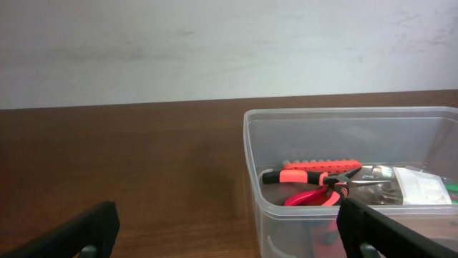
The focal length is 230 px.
Question: What about the container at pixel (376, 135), within 10 centimetres of the jaw tips? (yes/no)
Answer: no

